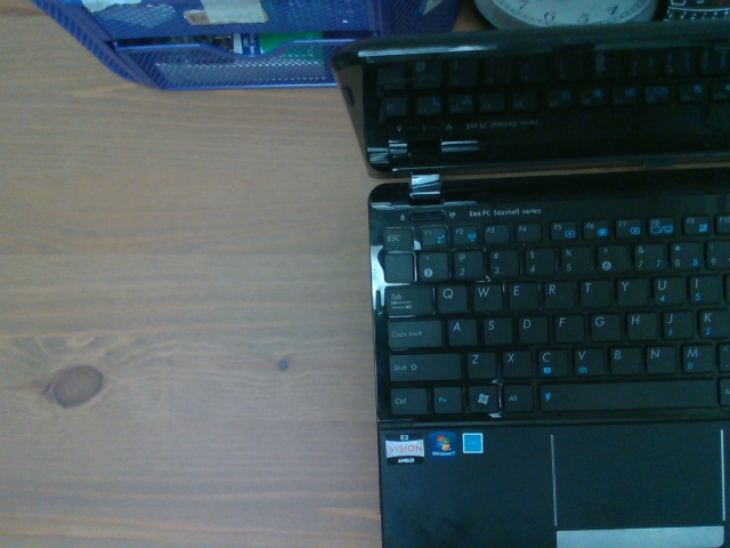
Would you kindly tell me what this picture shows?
The picture shows a black Eee PC laptop open on a wood-grain surface, with a blue mesh container and part of a round dial with numbers along the top edge.
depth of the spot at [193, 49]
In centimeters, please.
~33.2cm
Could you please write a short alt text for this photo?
An open black laptop sits on a wooden surface near a blue mesh organizer.
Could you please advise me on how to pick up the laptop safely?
Close it gently, then lift by the base.
